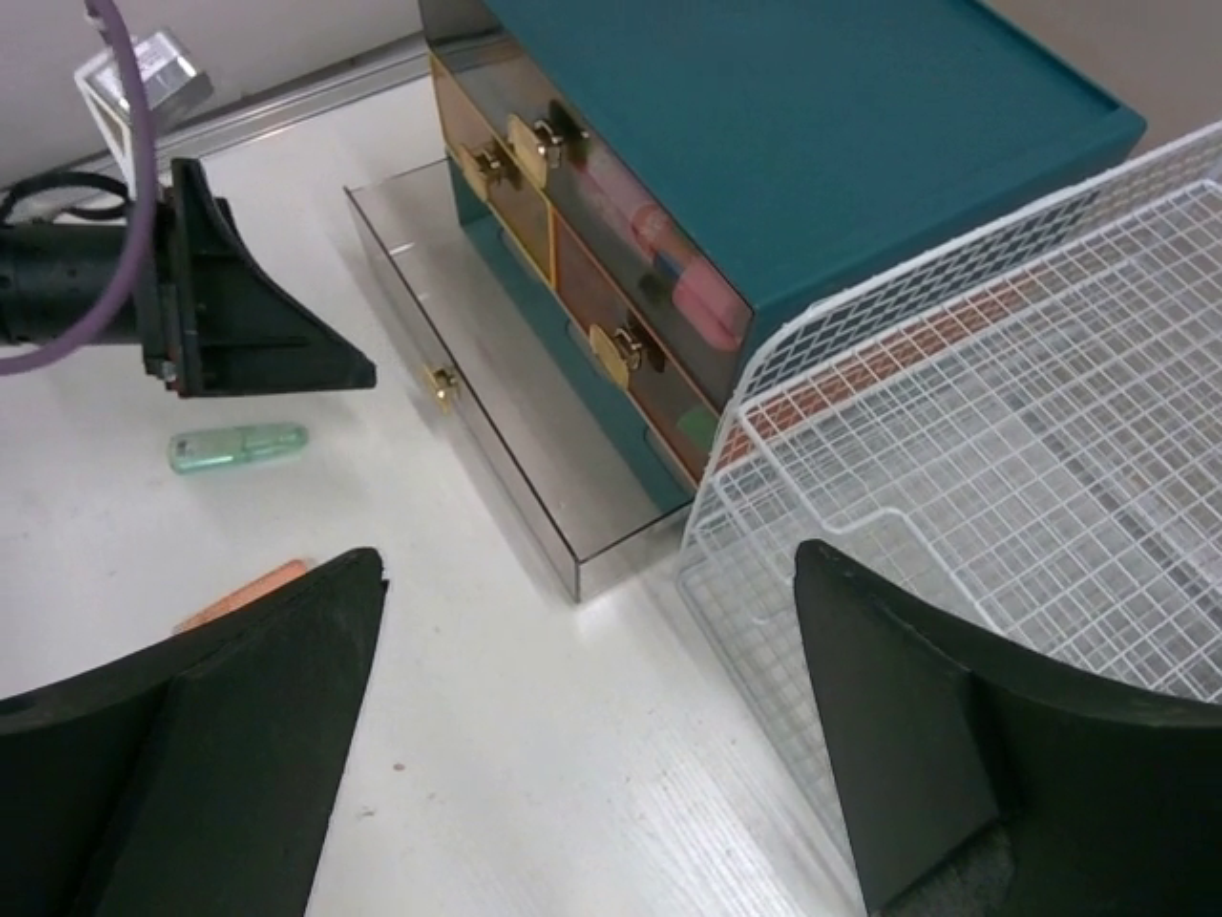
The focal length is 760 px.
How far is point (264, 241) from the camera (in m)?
0.596
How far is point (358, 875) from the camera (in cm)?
38.6
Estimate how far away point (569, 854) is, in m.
0.396
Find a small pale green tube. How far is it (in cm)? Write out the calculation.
Pixel: (239, 446)
Edges: (168, 456), (307, 434)
Apparent size = √((307 − 168)² + (456 − 434)²) = 141 px
Physical size ≈ 8.8 cm
Distance from the camera = focal length × physical size ÷ apparent size = 760 × 8.8 ÷ 141 = 47.4 cm
